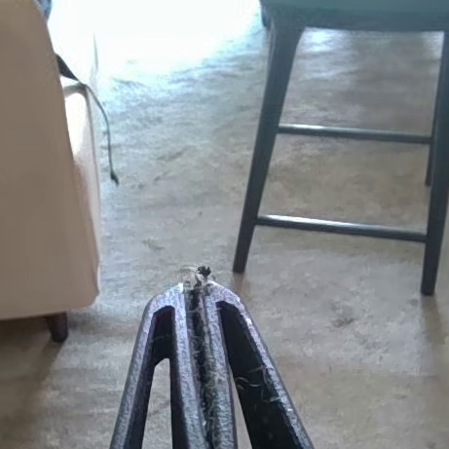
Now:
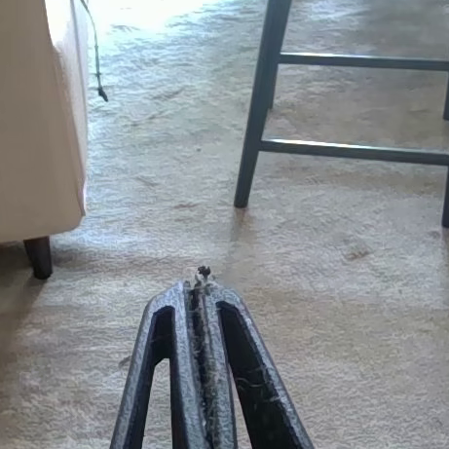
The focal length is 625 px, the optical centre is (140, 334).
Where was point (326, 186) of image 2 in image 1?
[317, 252]
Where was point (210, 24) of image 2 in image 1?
[211, 81]
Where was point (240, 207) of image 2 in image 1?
[238, 273]
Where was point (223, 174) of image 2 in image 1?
[223, 238]
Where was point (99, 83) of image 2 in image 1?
[109, 145]
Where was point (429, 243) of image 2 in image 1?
[408, 310]
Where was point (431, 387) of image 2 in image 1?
out of view
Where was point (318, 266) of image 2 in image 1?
[307, 332]
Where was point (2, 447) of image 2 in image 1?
out of view
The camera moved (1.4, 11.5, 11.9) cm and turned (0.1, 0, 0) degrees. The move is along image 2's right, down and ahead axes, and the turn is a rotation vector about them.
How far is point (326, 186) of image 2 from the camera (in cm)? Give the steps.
Same point in image 1: (317, 252)
Lens distortion: small
Without the rotation = (317, 252) rotated by (-0.1, 0, 0) degrees = (317, 253)
Disparity in y = 253 - 186 = 67 px
Pixels from centre = 253 - 334 = -81 px
Depth = (focal length · move down - pixels from centre · move ahead) / disparity = (625 · 11.5 - (-81) · 11.9) / 67 = (7187.5 - (-963.9)) / 67 = 8151.4 / 67 = 121.7 cm
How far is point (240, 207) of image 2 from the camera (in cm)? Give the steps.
Same point in image 1: (238, 273)
Lens distortion: small
Without the rotation = (238, 273) rotated by (-0.1, 0, 0) degrees = (238, 274)
Disparity in y = 274 - 207 = 67 px
Pixels from centre = 274 - 334 = -60 px
Depth = (focal length · move down - pixels from centre · move ahead) / disparity = (625 · 11.5 - (-60) · 11.9) / 67 = (7187.5 - (-714)) / 67 = 7901.5 / 67 = 117.9 cm
